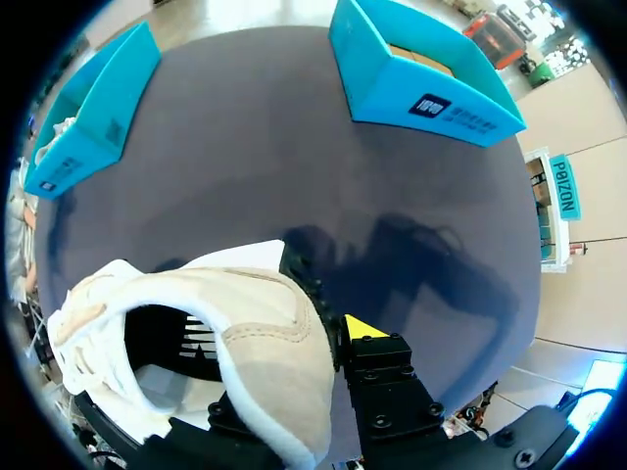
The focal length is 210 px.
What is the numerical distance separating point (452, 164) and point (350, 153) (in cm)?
21.0

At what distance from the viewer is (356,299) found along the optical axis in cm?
26.6

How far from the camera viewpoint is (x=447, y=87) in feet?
0.598

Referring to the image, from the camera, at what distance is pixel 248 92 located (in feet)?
0.822

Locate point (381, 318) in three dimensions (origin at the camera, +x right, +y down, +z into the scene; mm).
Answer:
(77, 111, 272)

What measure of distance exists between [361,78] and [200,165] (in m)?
0.255

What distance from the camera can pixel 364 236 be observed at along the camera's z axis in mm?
274

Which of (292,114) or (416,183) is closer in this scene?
(292,114)

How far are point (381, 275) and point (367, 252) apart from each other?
0.128 ft

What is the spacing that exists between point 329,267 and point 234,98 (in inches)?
11.87

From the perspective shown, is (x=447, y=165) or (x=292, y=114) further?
(x=447, y=165)

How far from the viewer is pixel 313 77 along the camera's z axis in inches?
10.82

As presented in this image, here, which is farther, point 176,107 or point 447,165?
point 447,165

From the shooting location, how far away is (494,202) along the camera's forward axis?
0.347 m

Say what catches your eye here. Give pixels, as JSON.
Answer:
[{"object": "sneaker", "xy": [196, 323]}]

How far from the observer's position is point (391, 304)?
276 mm

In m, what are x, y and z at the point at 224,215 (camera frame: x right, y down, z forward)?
(-0.130, -0.032, 0.238)

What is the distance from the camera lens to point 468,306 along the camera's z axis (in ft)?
1.021
